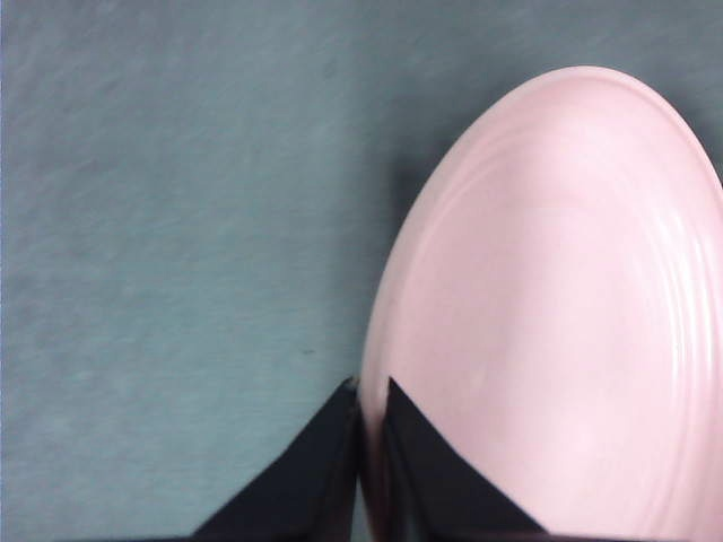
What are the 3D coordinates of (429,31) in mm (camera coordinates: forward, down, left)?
(477, -223, -55)

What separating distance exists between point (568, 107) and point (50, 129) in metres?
0.453

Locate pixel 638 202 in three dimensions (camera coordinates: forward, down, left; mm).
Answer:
(204, -27, -106)

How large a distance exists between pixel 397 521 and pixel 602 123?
15.5 cm

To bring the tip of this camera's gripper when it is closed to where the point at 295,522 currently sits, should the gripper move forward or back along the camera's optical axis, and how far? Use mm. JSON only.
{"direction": "back", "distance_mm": 53}

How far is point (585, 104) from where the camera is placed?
179 mm

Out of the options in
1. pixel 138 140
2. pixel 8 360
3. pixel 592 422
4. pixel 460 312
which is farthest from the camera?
pixel 138 140

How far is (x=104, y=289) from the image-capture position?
1.382ft

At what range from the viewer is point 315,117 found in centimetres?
45.7

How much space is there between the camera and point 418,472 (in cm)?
8.1

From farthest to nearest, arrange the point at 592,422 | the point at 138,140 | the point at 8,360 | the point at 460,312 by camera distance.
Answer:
1. the point at 138,140
2. the point at 8,360
3. the point at 592,422
4. the point at 460,312

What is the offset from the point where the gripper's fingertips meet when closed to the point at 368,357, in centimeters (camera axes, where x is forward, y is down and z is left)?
(-0.4, -1.0, 0.1)

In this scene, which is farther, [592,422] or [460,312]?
[592,422]

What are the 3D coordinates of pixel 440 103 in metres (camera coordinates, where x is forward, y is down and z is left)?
(0.461, -0.151, -0.063)

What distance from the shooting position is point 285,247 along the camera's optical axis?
42.9 cm

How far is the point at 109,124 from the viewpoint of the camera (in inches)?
17.94

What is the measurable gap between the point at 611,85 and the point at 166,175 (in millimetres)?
372

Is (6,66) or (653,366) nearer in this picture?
(653,366)

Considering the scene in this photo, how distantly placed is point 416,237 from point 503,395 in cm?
6.7

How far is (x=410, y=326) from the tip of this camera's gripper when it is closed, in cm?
3.3

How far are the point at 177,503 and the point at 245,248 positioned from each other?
0.656 feet

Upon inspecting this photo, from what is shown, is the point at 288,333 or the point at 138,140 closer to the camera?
the point at 288,333

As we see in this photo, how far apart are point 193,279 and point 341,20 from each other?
27.3cm

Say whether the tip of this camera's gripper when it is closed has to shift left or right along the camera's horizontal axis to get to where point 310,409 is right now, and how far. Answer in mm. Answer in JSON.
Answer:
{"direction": "left", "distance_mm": 48}

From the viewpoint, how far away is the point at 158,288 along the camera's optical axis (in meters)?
0.422

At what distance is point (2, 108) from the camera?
1.511 ft

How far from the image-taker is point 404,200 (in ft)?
1.442
